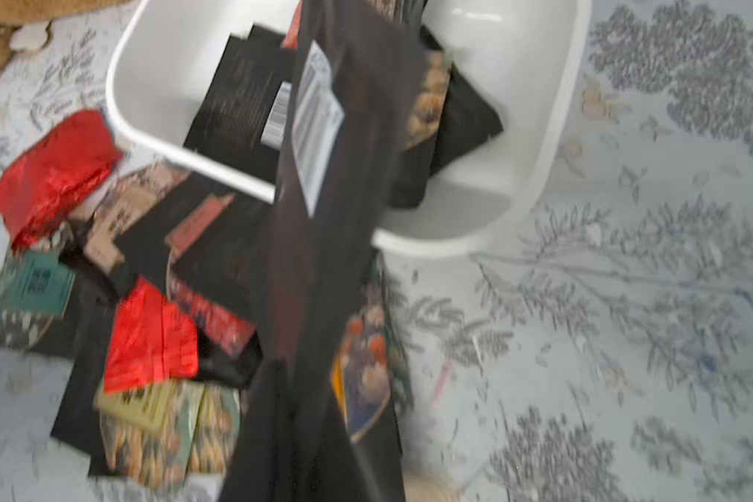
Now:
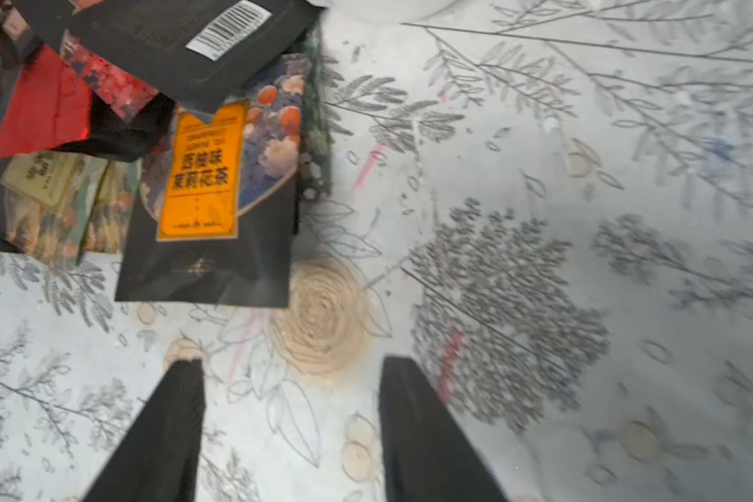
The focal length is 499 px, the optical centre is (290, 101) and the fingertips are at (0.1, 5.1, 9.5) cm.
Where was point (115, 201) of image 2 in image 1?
[215, 421]
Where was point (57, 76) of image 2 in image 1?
[159, 311]
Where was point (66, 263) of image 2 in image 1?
[171, 487]
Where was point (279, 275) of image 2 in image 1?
[396, 499]
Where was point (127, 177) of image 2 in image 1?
[224, 397]
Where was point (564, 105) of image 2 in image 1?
[588, 324]
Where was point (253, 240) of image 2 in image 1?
[367, 466]
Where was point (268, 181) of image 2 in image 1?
[370, 409]
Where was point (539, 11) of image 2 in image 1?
[555, 244]
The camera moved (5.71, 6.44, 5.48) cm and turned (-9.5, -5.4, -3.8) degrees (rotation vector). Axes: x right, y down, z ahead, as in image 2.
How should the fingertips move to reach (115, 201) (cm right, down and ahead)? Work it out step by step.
Same point in image 1: (215, 421)
Lens distortion: small
With the camera's turn undone = (215, 421) rotated by (9.5, 5.4, 3.8) degrees = (250, 308)
Parallax in x = 250 - 115 = 135 px
Pixels from centre = 250 - 290 = -40 px
Depth = (focal length · move right - pixels from centre · move ahead) / parallax = (499 · 5.71 - (-40) · 5.48) / 135 = (2849.29 - (-219.2)) / 135 = 3068.49 / 135 = 22.7 cm
Right of the camera ≈ -8.0 cm
Down from the camera ≈ 4.2 cm
Offset = (right, down, depth) - fingertips = (-8.0, 4.2, 22.7) - (0.1, 5.1, 9.5) = (-8.1, -0.9, 13.2) cm
Is that point where the fingertips would close? no
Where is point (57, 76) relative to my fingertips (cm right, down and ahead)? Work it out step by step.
Same point in image 1: (159, 311)
Lens distortion: small
With the camera's turn undone = (159, 311) rotated by (9.5, 5.4, 3.8) degrees = (204, 209)
Parallax in x = 204 - 57 = 147 px
Pixels from centre = 204 - 290 = -86 px
Depth = (focal length · move right - pixels from centre · move ahead) / parallax = (499 · 5.71 - (-86) · 5.48) / 147 = (2849.29 - (-471.28)) / 147 = 3320.57 / 147 = 22.6 cm
Right of the camera = (x - centre x) · depth / focal length = (57 - 290) · 22.6 / 499 = -10.6 cm
Down from the camera = (y - centre y) · depth / focal length = (76 - 101) · 22.6 / 499 = -1.1 cm
Offset = (right, down, depth) - fingertips = (-10.6, -1.1, 22.6) - (0.1, 5.1, 9.5) = (-10.7, -6.2, 13.1) cm
Is that point where the fingertips would close? no
